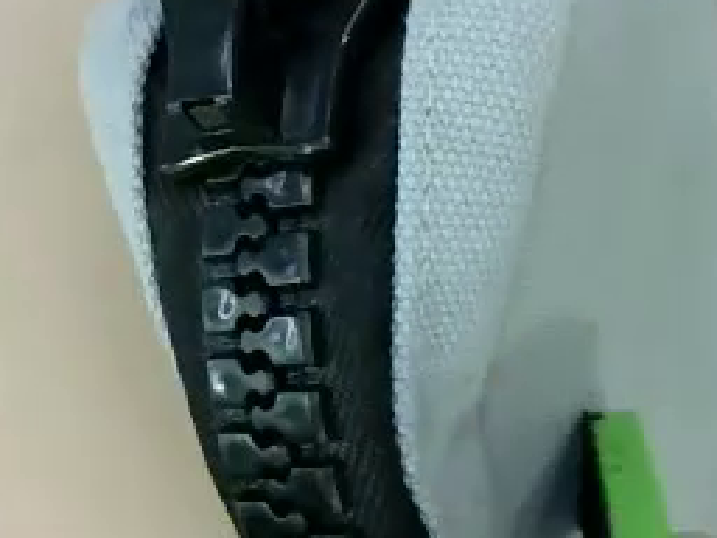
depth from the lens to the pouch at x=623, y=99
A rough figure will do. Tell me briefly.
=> 13 cm from the camera.
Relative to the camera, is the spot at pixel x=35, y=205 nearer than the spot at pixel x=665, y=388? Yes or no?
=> No
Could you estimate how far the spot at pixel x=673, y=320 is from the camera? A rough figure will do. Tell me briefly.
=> The spot at pixel x=673, y=320 sits about 14 cm away.
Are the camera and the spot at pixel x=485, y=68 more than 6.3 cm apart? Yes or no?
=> Yes
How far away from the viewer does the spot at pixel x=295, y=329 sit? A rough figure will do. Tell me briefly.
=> 10 cm or so.
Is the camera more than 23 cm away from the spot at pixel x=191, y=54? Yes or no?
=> No
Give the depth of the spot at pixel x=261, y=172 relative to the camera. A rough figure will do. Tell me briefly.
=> Somewhere near 10 cm.
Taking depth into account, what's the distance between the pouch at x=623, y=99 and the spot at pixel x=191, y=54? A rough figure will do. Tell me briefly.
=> ~6 cm
